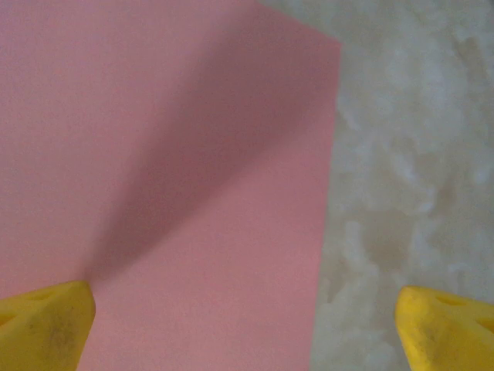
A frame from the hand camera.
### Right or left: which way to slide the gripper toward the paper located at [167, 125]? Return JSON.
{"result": "left"}

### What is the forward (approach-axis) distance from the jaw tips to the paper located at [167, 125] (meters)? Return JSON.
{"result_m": 0.043}

